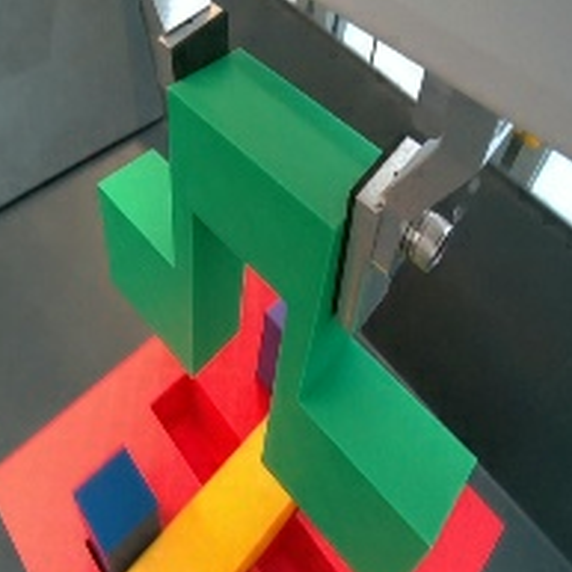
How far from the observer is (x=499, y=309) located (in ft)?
1.128

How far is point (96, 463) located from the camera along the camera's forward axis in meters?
0.272

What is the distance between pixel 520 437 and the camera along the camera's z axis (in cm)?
35.4

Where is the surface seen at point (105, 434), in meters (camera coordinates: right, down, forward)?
(-0.115, 0.071, 0.282)

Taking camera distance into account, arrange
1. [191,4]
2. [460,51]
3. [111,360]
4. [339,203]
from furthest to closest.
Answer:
[111,360] → [191,4] → [339,203] → [460,51]

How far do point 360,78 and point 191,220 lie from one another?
0.262 meters

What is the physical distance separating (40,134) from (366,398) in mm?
422

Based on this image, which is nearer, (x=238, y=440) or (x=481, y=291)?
(x=238, y=440)

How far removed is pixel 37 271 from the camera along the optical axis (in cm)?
39.9

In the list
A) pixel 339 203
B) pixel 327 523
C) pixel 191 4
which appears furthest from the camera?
pixel 327 523

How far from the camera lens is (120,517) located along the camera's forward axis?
20.8 cm

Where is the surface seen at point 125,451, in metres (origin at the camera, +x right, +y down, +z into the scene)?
(-0.080, 0.063, 0.223)

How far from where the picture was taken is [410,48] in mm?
78

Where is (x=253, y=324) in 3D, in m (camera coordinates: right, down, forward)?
(-0.025, 0.022, 0.343)

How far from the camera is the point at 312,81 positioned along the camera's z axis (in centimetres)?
40.5

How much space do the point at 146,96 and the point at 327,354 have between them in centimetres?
43.9

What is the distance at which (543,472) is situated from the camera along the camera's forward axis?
348mm

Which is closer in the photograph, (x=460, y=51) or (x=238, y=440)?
(x=460, y=51)

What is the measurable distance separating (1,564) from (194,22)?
0.951ft

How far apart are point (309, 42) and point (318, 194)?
31.2 cm

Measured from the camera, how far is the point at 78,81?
471mm

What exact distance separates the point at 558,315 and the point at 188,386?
25.4cm

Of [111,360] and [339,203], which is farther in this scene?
[111,360]
